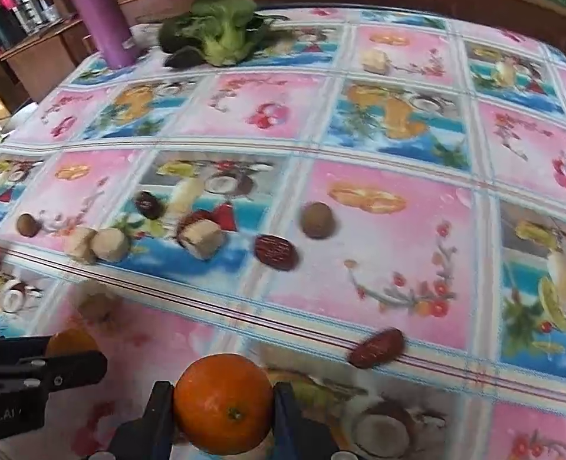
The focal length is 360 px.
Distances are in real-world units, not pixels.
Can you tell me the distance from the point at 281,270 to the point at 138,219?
0.127 meters

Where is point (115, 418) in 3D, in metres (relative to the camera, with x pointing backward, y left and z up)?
(-0.170, 0.094, -0.106)

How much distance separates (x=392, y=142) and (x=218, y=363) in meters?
0.247

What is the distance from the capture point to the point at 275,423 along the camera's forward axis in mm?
96

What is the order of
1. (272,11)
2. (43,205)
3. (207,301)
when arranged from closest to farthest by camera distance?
(207,301) → (43,205) → (272,11)

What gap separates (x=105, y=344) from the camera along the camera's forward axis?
0.203 meters

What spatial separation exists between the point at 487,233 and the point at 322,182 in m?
0.126

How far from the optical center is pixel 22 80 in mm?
1355

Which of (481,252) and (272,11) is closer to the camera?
(481,252)

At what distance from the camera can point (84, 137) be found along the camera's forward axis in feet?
1.239

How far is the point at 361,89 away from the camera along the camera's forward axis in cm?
35.3

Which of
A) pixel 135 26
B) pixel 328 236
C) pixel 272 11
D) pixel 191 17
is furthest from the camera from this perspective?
pixel 135 26

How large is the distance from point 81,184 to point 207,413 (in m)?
0.301

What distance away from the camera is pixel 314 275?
22.0cm

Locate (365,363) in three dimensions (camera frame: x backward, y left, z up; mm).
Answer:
(-176, -44, -67)

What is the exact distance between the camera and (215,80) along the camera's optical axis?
15.95 inches

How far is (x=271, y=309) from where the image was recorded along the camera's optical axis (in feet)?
0.685

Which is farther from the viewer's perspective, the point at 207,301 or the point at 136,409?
the point at 207,301

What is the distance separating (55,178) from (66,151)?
4.8 centimetres

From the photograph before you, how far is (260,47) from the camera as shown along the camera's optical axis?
457mm

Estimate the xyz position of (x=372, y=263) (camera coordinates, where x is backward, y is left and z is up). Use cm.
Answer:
(-22.1, -5.6, -2.0)

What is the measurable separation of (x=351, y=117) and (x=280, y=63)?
149 millimetres

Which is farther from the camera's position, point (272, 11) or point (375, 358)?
point (272, 11)
